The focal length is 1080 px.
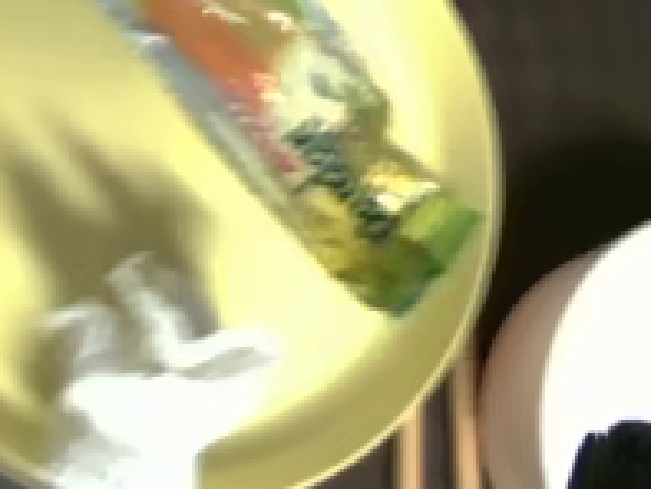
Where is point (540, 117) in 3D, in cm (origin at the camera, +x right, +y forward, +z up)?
(6.4, 35.5, 4.1)

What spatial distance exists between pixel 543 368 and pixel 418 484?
5.1 cm

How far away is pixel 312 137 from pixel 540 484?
0.346 feet

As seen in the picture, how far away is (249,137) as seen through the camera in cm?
30.4

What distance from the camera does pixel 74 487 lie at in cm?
24.4

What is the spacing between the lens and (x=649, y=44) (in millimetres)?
375

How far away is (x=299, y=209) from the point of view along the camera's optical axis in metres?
0.302

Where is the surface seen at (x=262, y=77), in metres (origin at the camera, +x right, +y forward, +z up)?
(-0.018, 0.304, 0.047)

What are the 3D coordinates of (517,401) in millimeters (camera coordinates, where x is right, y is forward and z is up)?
(48, 312, -41)

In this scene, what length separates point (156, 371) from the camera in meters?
0.243

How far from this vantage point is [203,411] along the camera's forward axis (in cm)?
24.5

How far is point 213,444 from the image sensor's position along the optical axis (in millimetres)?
298

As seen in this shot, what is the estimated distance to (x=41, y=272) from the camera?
281mm

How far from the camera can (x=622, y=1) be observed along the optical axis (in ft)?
1.222
